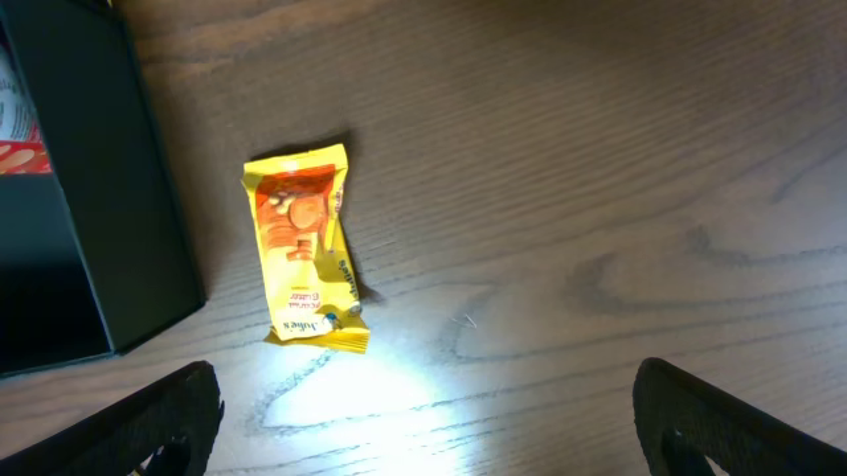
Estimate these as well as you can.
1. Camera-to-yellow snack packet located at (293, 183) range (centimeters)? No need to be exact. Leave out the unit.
24
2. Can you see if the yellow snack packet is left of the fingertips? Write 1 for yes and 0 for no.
1
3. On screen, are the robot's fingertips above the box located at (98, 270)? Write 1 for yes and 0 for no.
0
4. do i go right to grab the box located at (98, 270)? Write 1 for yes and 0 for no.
0
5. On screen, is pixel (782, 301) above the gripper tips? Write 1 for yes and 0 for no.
1
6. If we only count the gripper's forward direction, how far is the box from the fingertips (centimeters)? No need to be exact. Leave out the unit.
10
